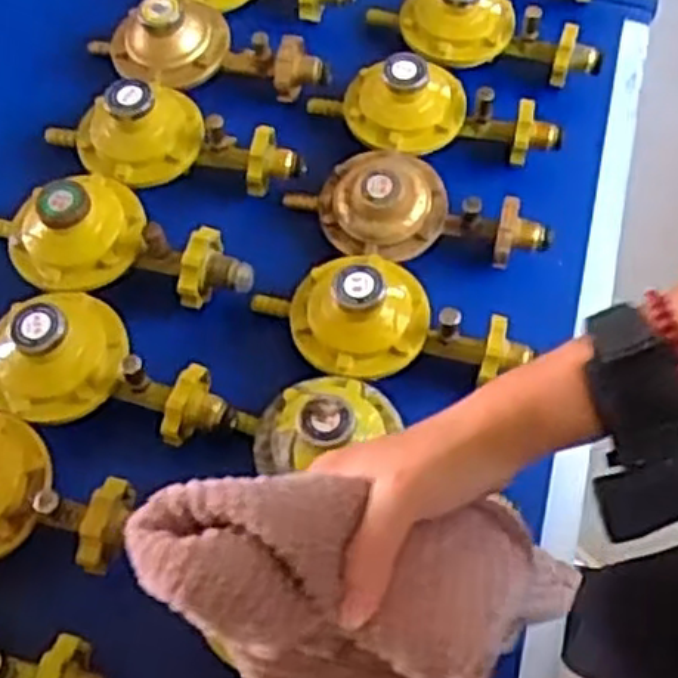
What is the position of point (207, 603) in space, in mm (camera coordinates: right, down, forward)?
(-48, 96, 356)

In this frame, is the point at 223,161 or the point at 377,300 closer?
the point at 377,300

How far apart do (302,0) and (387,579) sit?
1.555 ft

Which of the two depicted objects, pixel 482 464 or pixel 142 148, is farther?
pixel 142 148

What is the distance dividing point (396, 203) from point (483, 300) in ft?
0.31

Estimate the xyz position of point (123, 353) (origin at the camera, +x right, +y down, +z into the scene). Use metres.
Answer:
(-0.125, 0.008, 0.558)

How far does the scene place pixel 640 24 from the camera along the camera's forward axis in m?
0.75

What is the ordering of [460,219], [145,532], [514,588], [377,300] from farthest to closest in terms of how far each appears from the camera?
1. [460,219]
2. [377,300]
3. [514,588]
4. [145,532]

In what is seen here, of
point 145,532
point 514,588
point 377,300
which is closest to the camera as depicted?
point 145,532

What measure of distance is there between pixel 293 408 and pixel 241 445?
5.0 centimetres

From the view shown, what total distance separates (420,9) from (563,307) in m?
0.24

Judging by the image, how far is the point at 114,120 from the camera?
61.3 cm

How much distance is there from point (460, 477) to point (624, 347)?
0.276 ft

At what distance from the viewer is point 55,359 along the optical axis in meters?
0.54

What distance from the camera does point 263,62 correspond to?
67.5 centimetres

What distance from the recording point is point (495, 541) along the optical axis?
42.1 centimetres

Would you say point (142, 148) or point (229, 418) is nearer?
point (229, 418)

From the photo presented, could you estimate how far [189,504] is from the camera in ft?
1.24

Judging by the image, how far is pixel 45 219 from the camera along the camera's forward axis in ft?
1.88

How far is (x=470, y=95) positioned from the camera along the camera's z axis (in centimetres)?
68.2

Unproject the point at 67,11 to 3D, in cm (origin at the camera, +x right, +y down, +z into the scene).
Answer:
(-22.1, -26.6, 76.7)

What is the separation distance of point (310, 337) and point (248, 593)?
235 mm

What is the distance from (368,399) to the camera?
555 millimetres
